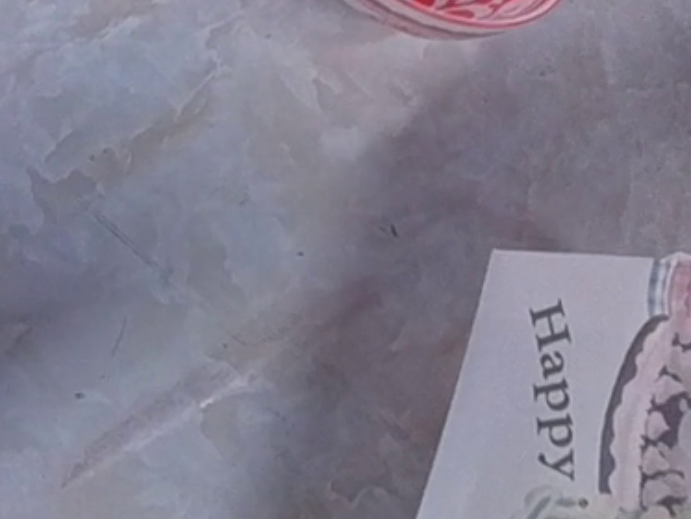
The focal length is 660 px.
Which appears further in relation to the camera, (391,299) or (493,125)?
(493,125)

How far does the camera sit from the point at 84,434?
0.20 m

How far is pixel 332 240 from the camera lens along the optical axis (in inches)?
9.23

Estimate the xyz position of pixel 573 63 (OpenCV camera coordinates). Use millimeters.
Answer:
(110, -91, 289)

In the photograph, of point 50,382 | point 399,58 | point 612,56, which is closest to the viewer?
point 50,382

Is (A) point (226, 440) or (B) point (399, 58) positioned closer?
(A) point (226, 440)

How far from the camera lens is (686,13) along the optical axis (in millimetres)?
329

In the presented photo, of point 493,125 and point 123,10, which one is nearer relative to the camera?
point 123,10

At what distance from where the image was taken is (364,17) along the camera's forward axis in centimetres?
25.5

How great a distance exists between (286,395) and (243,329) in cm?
2.7

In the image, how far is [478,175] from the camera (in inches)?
10.22

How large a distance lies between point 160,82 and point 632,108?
0.22 meters

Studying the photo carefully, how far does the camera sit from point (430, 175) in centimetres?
25.2

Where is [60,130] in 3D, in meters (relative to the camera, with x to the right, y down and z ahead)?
(-0.098, -0.045, 0.208)

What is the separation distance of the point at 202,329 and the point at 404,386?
76 mm

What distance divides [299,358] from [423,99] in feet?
0.37

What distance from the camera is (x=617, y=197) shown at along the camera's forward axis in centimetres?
28.4

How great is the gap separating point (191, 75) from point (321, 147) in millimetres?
55

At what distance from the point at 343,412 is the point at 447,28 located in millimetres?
135

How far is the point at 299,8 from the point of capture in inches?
9.69

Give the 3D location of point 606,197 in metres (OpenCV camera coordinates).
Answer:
(0.119, -0.027, 0.281)

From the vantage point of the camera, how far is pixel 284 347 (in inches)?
8.77

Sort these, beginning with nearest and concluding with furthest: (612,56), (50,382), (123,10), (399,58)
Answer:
(50,382), (123,10), (399,58), (612,56)
